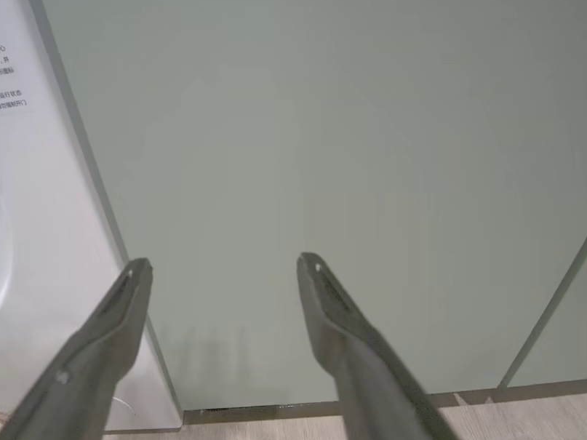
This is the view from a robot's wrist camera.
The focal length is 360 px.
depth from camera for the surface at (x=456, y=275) 14.3 in
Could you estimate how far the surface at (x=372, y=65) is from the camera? 9.3 in
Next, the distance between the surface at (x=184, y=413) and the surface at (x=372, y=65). 20.1 in
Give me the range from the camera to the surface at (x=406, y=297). 14.5 in
